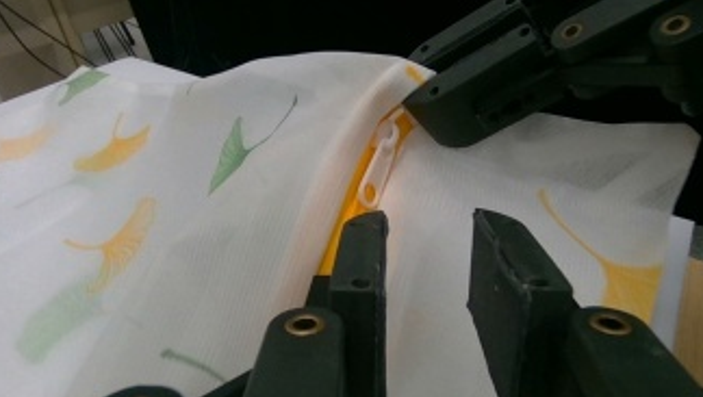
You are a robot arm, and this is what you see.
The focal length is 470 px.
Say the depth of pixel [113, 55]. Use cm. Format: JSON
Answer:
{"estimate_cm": 158.9}
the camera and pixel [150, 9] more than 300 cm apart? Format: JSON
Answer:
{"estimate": false}
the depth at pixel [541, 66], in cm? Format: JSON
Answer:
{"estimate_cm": 12.1}
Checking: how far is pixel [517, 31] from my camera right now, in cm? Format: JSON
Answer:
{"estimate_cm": 12.2}
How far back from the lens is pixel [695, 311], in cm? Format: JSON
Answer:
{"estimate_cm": 22.5}
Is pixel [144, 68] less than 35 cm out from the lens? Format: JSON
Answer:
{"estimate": false}
